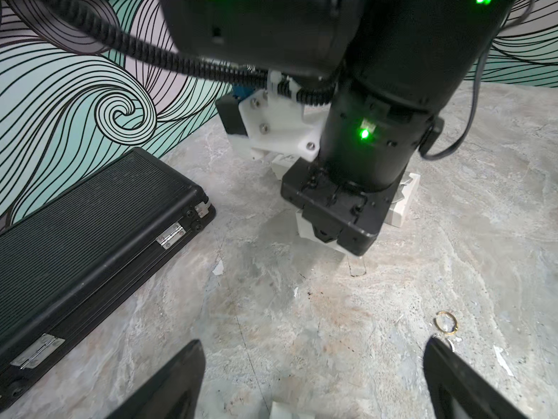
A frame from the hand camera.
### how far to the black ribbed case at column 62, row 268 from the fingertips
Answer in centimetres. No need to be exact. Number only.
35

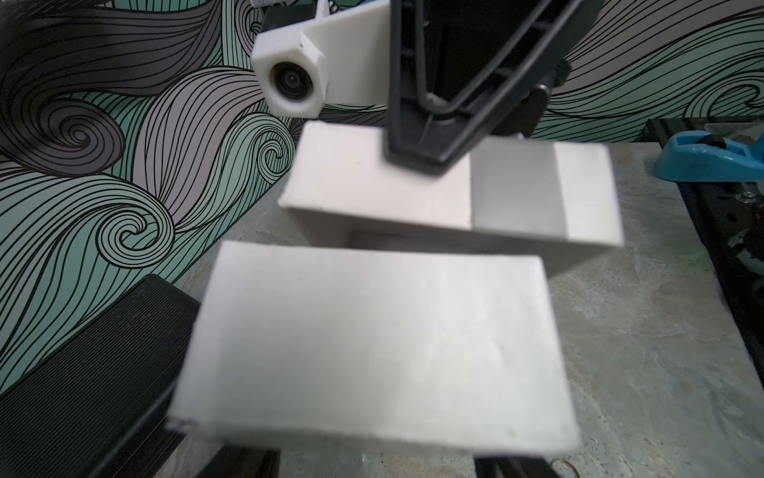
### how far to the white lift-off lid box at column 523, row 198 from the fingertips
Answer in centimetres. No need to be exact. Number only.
8

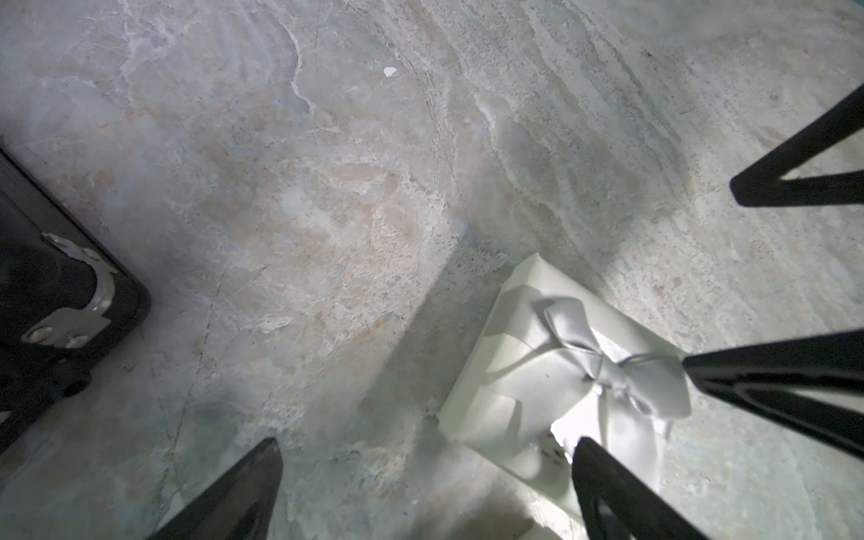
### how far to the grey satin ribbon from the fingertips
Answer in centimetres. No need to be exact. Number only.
8

